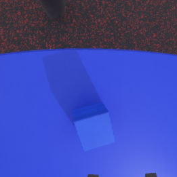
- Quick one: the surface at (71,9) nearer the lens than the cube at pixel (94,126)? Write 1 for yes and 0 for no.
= 0
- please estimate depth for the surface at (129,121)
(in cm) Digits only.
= 22.0
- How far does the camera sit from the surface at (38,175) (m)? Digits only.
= 0.221
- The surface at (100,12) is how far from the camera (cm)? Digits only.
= 76.2
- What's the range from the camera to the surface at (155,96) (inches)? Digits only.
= 8.5
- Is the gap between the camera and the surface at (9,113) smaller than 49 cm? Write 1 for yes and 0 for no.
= 1
